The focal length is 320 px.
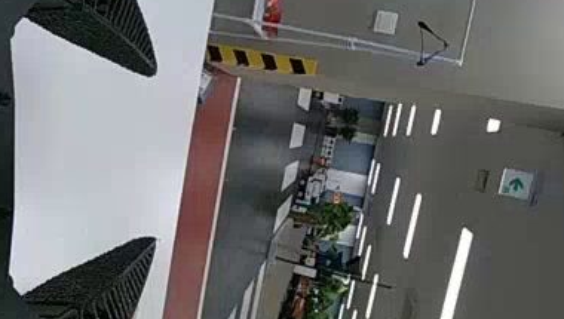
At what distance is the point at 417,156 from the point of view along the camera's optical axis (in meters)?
7.02

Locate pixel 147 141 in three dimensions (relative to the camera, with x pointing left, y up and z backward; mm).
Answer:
(178, 24, -427)

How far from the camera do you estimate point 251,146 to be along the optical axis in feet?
13.37

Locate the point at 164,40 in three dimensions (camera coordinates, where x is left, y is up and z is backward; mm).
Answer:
(154, 155, -416)

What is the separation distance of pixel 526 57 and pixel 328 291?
38.497 feet

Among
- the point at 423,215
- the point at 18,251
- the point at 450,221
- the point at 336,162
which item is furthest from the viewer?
the point at 336,162

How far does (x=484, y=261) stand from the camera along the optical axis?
3269 millimetres

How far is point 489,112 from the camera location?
2192 millimetres

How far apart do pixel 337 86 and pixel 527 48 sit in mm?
1131

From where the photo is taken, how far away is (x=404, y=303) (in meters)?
5.87

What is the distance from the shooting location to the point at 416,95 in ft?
7.08

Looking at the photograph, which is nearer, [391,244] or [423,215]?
[423,215]

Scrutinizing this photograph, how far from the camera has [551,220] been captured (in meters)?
2.40

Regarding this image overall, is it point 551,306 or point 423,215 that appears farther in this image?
point 423,215

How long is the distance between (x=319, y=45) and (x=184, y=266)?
2.19 meters

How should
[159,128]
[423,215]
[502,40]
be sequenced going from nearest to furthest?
[159,128]
[502,40]
[423,215]

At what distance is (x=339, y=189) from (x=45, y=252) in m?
12.85

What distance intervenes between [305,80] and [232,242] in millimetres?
2493

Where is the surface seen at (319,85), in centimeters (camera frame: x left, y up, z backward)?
(-28.9, 56.7, -244.7)

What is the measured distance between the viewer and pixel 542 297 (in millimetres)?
2341

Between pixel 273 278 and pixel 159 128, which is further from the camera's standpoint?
pixel 273 278

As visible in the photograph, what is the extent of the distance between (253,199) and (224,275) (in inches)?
44.86

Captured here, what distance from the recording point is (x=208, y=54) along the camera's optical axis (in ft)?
7.06
